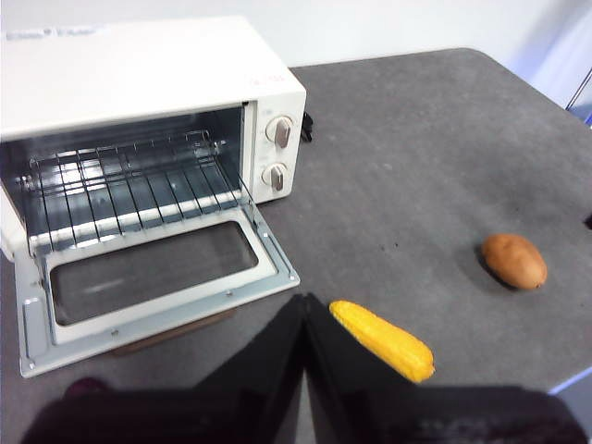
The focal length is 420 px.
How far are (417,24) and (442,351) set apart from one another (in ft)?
2.71

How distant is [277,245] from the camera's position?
0.55m

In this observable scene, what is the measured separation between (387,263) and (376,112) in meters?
0.39

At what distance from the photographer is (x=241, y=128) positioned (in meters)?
0.50

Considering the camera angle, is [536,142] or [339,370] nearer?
[339,370]

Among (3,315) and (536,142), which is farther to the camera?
(536,142)

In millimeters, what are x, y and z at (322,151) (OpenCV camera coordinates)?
(35, -128, 751)

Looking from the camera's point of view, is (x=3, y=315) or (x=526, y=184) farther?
(x=526, y=184)

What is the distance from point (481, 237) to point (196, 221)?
17.02 inches

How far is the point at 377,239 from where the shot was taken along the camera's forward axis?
62.6 cm

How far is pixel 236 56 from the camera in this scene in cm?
50.8

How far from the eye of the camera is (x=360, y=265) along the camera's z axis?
58.8 centimetres

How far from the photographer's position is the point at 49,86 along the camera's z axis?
1.401ft

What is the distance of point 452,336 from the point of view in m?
0.53

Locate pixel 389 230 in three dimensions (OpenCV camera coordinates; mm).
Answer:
(133, 13, 641)

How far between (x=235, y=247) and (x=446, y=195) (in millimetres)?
369

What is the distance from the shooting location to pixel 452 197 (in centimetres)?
71.1
